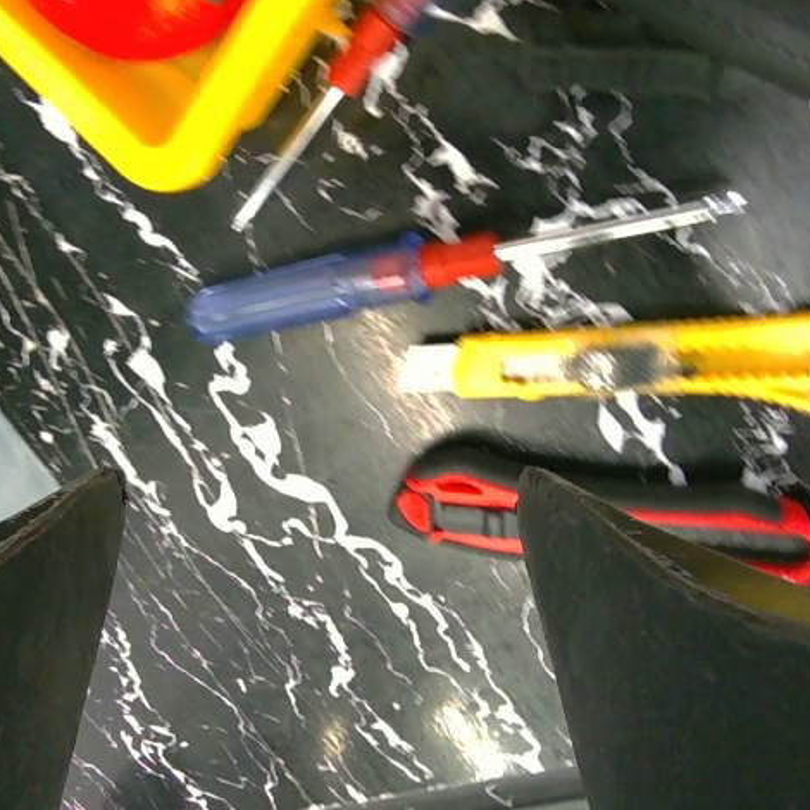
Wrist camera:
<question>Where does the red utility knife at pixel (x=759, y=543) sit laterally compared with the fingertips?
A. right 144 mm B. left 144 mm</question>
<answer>A</answer>
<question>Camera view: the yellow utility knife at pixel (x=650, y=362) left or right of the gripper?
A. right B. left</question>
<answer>A</answer>
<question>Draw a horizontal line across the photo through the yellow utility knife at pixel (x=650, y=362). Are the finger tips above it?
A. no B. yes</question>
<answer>A</answer>
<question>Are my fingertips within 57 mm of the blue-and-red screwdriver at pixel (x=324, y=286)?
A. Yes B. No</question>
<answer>B</answer>
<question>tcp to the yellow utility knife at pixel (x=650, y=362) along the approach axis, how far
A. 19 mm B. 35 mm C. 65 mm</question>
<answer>C</answer>
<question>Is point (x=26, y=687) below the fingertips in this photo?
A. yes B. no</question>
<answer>A</answer>
